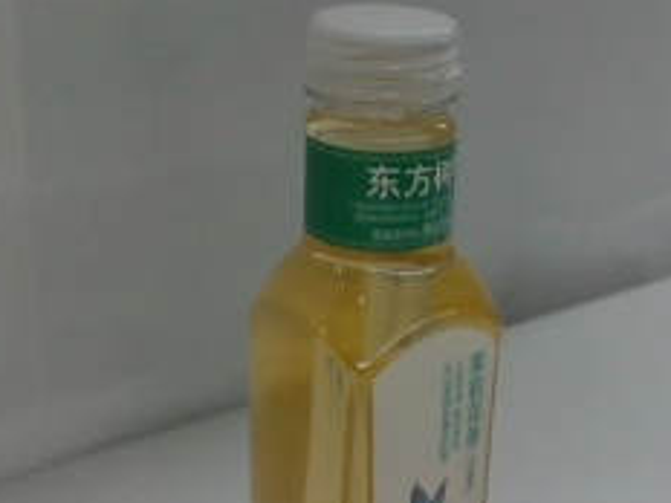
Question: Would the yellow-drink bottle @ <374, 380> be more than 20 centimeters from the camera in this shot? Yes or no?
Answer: Yes.

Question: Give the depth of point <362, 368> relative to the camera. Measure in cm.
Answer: 30.9

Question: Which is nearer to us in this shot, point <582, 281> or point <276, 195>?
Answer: point <276, 195>

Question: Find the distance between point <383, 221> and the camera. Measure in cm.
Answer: 30.3

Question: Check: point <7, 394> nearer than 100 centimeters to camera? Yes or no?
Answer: Yes.

